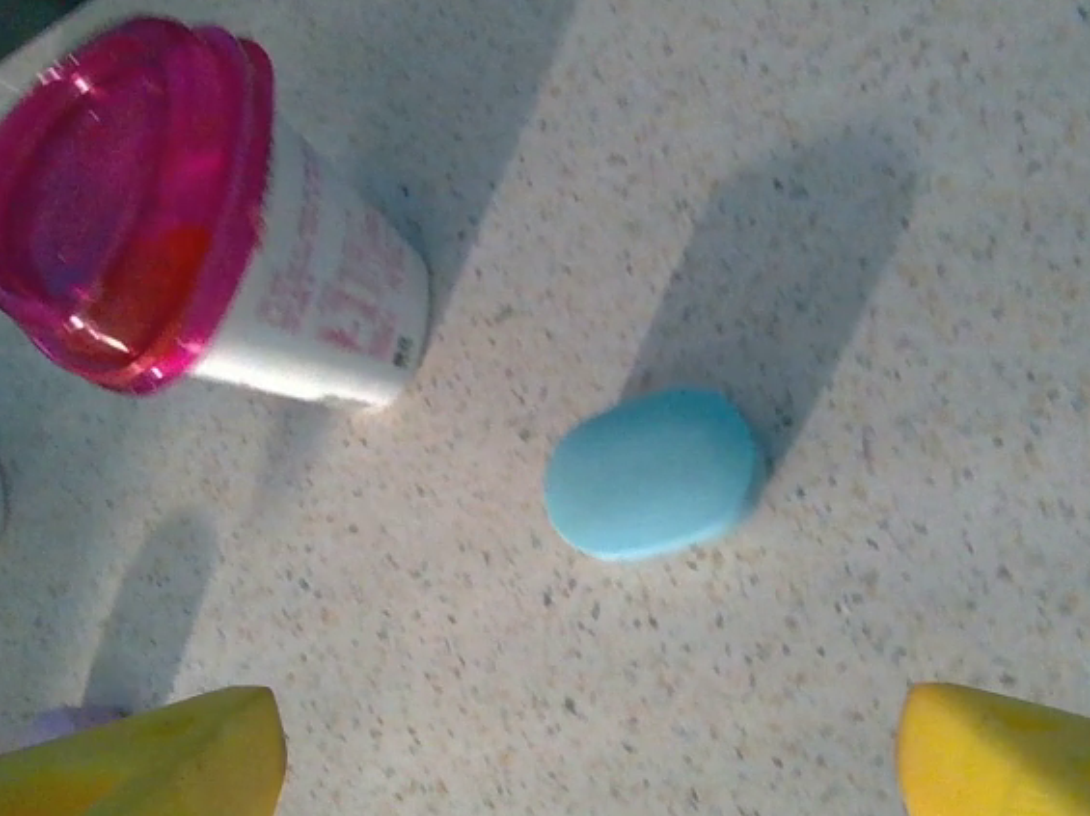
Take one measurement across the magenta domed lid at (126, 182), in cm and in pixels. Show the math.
Physical size ≈ 8.9 cm
Endpoints: (42, 350), (203, 29)
Apparent size = √((203 - 42)² + (350 - 29)²) = 359 px
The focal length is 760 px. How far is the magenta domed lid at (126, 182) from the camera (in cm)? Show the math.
Distance from the camera = focal length · physical size / apparent size = 760 · 8.9 / 359 = 18.8 cm
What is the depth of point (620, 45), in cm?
26.1
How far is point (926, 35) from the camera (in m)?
0.22
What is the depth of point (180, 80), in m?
0.17
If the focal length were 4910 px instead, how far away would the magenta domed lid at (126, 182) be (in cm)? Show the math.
Distance from the camera = focal length · physical size / apparent size = 4910 · 8.9 / 359 = 121.7 cm
